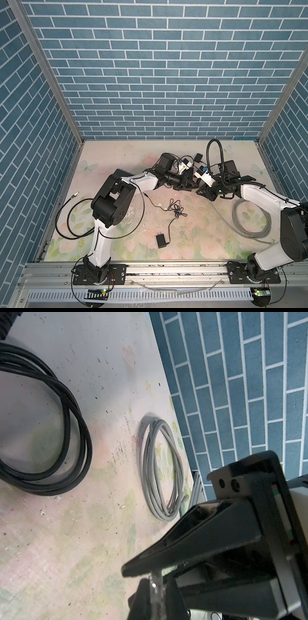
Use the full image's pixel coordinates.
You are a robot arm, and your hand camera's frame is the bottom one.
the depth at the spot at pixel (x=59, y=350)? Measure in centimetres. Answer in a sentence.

The z-distance from the camera to the spot at pixel (x=59, y=350) is 19.8 centimeters.

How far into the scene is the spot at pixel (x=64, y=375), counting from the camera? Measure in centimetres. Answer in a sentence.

The scene depth at the spot at pixel (x=64, y=375) is 20.1 centimeters.

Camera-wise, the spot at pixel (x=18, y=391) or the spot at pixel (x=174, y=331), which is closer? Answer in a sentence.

Between the spot at pixel (x=18, y=391) and the spot at pixel (x=174, y=331), the lens is nearest to the spot at pixel (x=18, y=391).

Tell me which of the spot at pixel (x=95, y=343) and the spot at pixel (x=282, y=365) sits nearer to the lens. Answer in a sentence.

Comparing the spot at pixel (x=95, y=343) and the spot at pixel (x=282, y=365), the smaller distance from the camera belongs to the spot at pixel (x=95, y=343).

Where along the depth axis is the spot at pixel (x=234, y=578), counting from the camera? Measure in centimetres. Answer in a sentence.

The distance from the camera to the spot at pixel (x=234, y=578) is 8.8 centimeters.

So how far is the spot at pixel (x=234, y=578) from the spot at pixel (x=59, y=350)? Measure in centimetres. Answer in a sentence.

The distance of the spot at pixel (x=234, y=578) from the spot at pixel (x=59, y=350) is about 23.3 centimeters.

